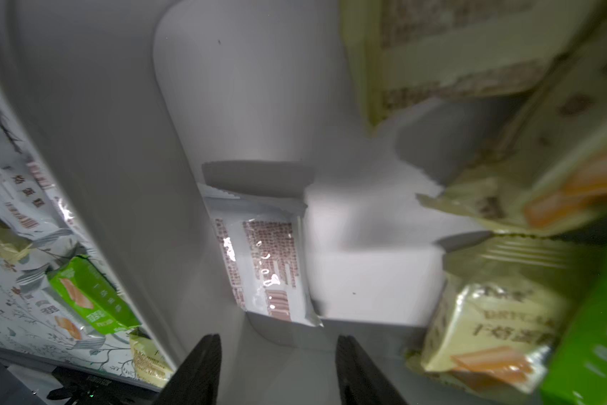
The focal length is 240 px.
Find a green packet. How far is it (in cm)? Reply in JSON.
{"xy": [80, 284], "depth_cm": 18.5}
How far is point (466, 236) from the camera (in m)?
0.096
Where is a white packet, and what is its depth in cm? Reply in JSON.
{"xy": [256, 224], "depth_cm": 10.4}
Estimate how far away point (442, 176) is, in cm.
8.9
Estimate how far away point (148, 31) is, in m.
0.094
